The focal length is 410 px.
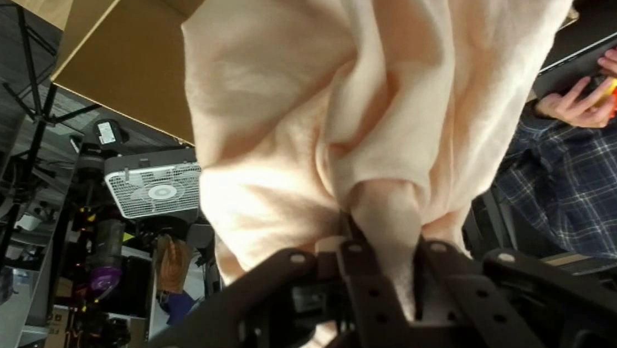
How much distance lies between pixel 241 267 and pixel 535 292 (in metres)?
0.10

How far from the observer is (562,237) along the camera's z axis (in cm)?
101.3

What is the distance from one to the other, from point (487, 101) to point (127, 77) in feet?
1.63

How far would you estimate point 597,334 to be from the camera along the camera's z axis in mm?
99

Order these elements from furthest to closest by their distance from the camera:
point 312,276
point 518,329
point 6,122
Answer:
point 6,122
point 312,276
point 518,329

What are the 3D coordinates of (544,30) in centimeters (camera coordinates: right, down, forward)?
(8.8, -5.4, 15.4)

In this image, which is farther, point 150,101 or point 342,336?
point 150,101

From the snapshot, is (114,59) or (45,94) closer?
(114,59)

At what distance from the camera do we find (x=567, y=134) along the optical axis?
3.378 ft

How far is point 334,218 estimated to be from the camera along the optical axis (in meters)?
0.15

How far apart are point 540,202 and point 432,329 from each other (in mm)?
1097

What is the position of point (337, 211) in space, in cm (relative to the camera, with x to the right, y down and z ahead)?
(1.0, 1.4, 15.0)

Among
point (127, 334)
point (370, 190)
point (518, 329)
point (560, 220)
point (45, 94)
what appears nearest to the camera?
point (518, 329)

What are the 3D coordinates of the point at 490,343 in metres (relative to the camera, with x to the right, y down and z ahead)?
(0.036, 0.033, 0.080)

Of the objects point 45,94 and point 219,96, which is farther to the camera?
point 45,94

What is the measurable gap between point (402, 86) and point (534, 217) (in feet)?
3.49

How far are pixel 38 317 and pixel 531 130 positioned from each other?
6.714 ft

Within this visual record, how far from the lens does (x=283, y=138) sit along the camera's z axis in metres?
0.15

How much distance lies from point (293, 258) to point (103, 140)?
7.065 ft

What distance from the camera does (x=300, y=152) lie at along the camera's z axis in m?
0.15

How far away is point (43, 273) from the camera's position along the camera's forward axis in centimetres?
188.0

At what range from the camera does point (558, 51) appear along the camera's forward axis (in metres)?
0.76

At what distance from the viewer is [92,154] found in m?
2.09
